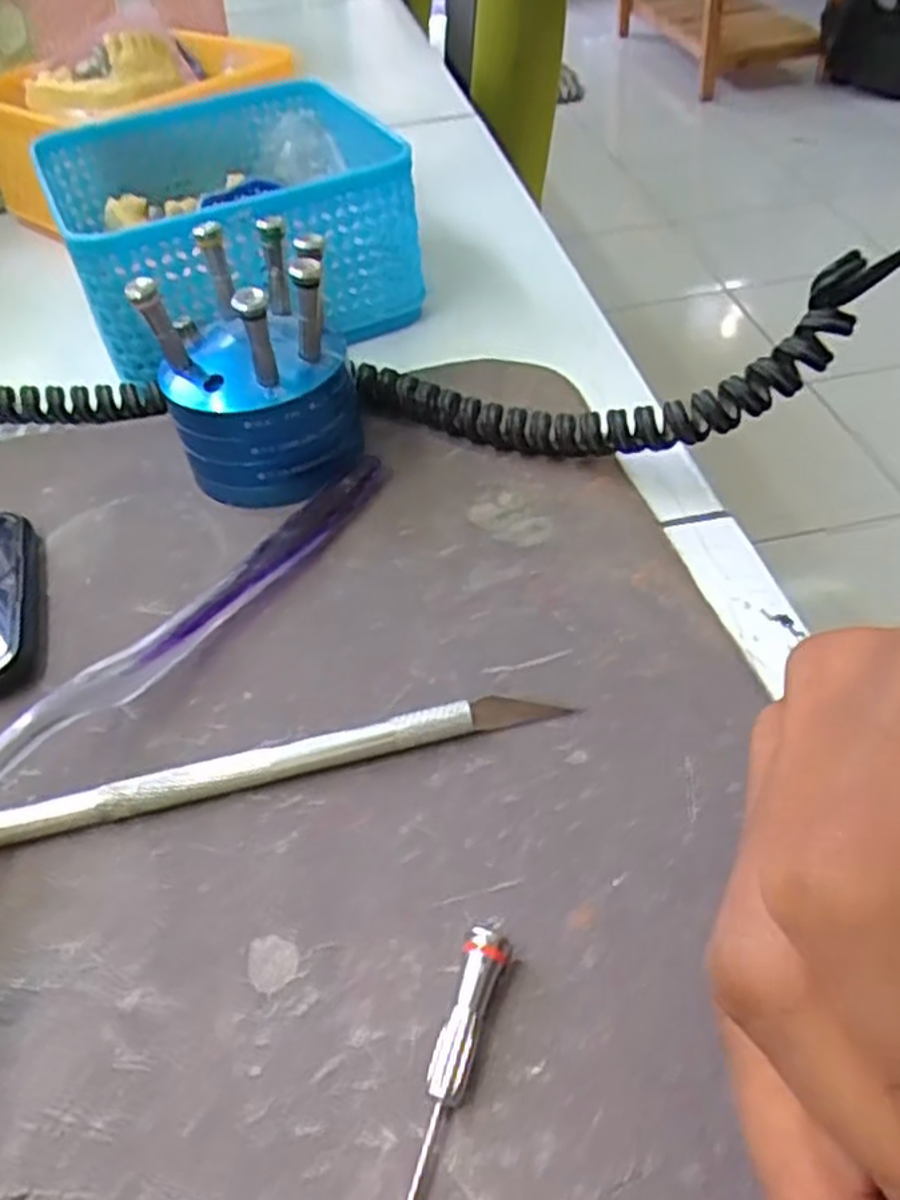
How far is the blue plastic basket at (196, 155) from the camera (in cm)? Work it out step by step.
Endpoints: (57, 230), (411, 152)
Real span: about 15.2 cm
Span in the image = sqrt((411 - 57)^2 + (230 - 152)^2) = 362 px
Focal length: about 860 px
Depth = focal length * real span / span in the image = 860 * 15.2 / 362 = 36.1 cm
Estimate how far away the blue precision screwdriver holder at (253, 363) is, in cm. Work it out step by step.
Endpoints: (207, 222), (308, 499)
Real span: about 9.2 cm
Span in the image = sqrt((308 - 207)^2 + (499 - 222)^2) = 295 px
Depth = focal length * real span / span in the image = 860 * 9.2 / 295 = 26.8 cm
